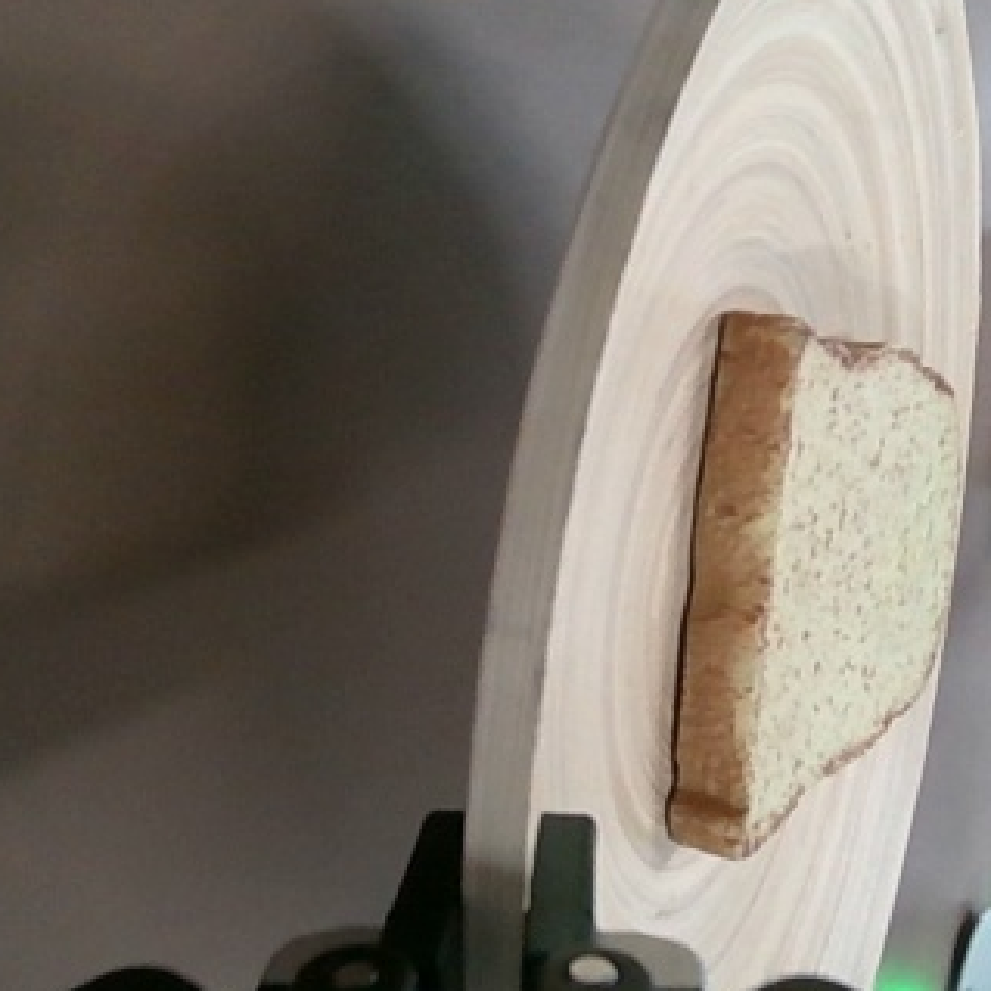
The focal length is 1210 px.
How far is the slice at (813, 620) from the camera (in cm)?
27.3
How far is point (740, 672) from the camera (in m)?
0.250
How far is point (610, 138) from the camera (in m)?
0.156
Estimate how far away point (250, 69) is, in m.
0.255
